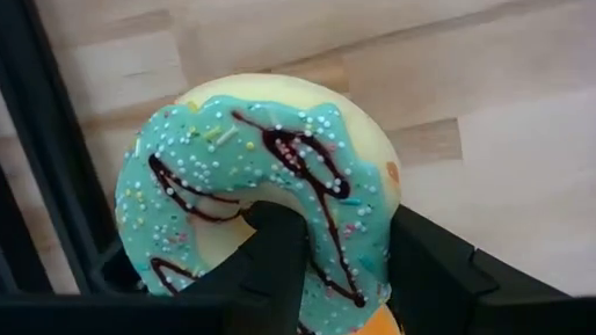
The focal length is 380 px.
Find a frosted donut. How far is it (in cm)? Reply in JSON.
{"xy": [260, 138], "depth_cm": 8.4}
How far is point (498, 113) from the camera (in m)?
0.187
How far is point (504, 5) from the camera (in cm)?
17.5
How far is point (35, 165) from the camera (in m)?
0.187
